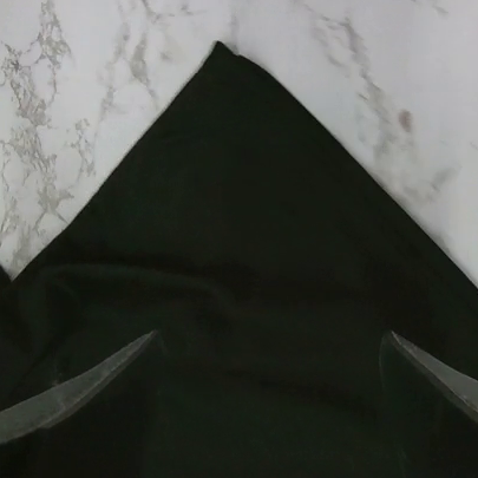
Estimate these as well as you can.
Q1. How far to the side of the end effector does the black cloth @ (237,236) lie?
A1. 22 mm to the left.

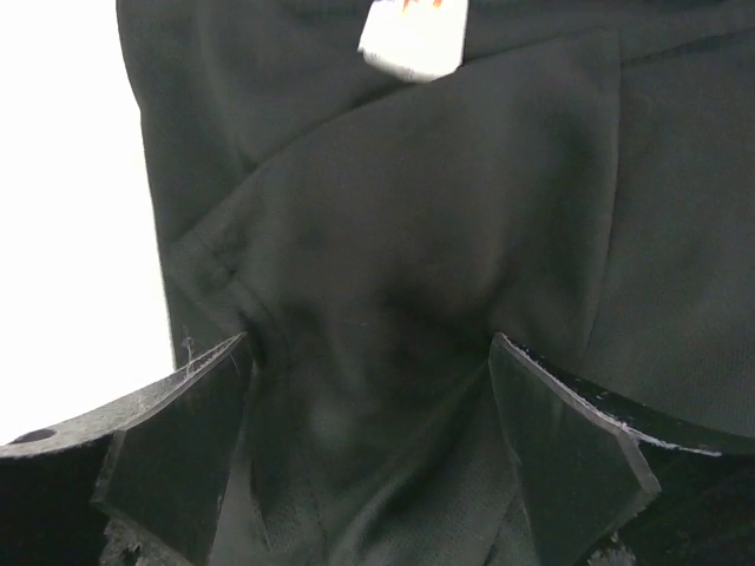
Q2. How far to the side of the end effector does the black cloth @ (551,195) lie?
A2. 58 mm to the right.

